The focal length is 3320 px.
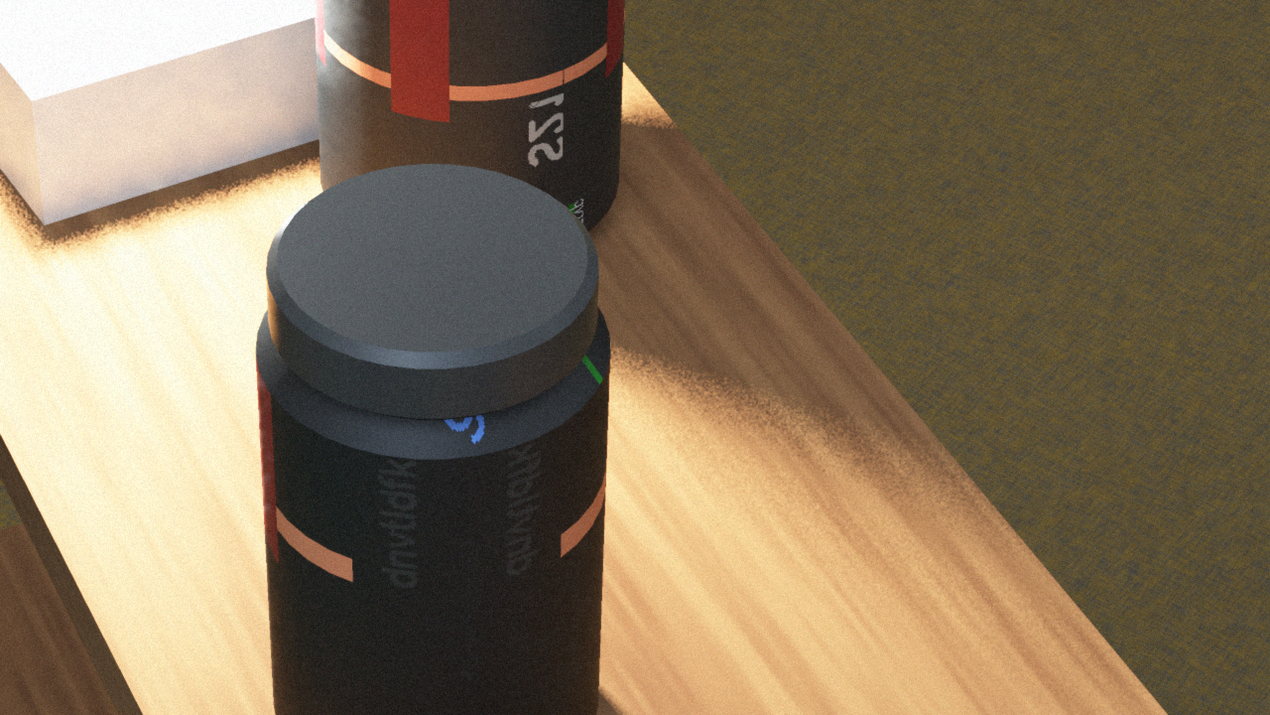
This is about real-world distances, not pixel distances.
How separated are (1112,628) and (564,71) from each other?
1731 mm

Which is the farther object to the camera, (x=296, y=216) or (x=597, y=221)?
(x=597, y=221)

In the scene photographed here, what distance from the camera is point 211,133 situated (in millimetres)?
788

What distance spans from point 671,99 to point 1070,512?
610 mm

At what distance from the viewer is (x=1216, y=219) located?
9.184 ft

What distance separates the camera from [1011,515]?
2.50 metres

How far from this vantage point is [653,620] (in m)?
0.68

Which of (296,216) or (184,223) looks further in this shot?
(184,223)

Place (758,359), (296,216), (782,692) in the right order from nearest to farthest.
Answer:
(296,216)
(782,692)
(758,359)

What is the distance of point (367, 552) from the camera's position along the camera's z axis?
1.928 feet

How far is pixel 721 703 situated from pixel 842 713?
2.4 centimetres

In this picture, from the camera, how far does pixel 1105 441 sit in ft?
8.43

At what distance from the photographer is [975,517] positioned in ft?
2.32

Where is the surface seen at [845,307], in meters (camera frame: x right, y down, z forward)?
(0.171, -0.041, 2.690)

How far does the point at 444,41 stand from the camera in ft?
2.37

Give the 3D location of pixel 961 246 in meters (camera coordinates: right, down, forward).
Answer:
(0.272, -0.092, 2.759)

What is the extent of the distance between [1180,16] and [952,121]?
284 millimetres

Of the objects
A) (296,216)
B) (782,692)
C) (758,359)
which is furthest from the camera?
(758,359)

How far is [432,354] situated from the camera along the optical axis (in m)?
0.56

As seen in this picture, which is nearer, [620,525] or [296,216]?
[296,216]

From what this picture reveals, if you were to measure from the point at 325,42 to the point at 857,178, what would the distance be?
6.897 feet

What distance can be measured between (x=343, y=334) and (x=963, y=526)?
0.616 feet

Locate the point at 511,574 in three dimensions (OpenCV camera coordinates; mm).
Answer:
(-22, 39, 594)
